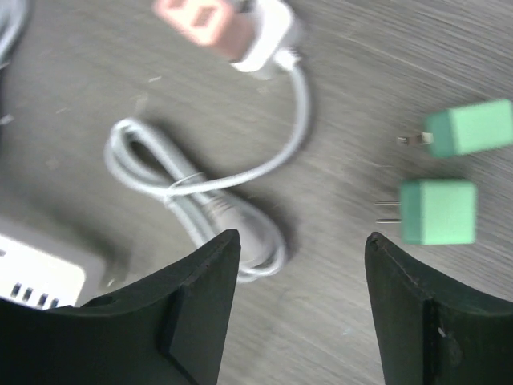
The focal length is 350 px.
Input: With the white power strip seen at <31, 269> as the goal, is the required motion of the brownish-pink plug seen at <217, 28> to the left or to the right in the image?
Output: Left
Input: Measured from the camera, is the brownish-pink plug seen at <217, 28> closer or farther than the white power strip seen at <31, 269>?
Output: Closer
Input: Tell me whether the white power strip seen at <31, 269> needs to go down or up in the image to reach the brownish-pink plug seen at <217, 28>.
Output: Up
